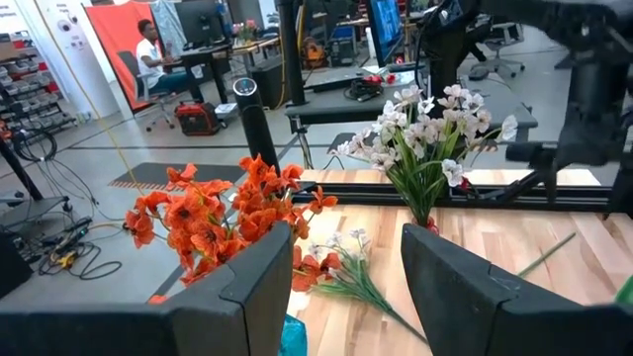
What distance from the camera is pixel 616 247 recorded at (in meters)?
0.56

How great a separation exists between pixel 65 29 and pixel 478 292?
623.6 centimetres

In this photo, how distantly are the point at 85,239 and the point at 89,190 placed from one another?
89.7 cm

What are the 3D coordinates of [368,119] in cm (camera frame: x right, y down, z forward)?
(15.7, -19.8, 102.7)

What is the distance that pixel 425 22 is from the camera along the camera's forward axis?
561 mm

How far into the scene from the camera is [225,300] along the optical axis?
0.06 meters

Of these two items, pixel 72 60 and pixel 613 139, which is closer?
pixel 613 139

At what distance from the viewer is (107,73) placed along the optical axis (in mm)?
4945

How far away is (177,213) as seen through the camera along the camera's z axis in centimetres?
27.5

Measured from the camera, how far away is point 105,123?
498.9 centimetres

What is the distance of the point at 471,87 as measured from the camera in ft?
4.11

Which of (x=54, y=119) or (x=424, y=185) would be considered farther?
(x=54, y=119)

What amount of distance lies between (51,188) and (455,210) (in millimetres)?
3662

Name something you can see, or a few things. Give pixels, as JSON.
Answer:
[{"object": "loose pink-white spray", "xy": [346, 272]}]

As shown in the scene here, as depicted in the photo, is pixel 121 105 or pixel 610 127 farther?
pixel 121 105

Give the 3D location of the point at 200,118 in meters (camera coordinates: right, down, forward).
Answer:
(-1.407, -0.743, 3.777)

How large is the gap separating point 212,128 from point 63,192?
1594 millimetres

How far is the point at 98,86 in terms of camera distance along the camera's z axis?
5000 mm
